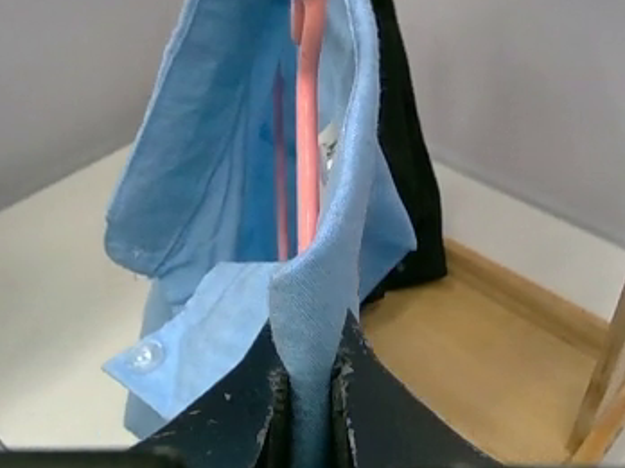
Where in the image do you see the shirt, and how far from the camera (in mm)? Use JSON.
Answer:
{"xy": [214, 138], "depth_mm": 215}

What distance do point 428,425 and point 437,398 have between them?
69.8cm

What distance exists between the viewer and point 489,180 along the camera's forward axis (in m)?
1.072

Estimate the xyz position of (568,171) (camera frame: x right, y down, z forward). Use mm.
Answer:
(358, -88, 972)

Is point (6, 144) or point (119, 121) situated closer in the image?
point (6, 144)

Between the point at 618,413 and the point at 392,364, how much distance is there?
0.785ft

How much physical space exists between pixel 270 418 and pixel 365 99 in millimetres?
63

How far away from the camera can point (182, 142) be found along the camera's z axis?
21.5cm

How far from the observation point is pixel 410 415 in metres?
0.088

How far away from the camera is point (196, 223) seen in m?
0.226

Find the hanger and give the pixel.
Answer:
(308, 13)

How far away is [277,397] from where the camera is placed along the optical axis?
95 mm

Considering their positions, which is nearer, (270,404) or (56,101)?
(270,404)

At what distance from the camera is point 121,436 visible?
2.424 feet

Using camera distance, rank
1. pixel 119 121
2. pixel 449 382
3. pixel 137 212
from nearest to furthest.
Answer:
pixel 137 212 < pixel 449 382 < pixel 119 121

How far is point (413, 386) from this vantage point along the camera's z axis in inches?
30.24

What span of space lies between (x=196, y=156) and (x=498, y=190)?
0.912m

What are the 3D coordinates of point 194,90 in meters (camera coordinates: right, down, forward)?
(-0.035, -0.042, 0.207)

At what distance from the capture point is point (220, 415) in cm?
8.8
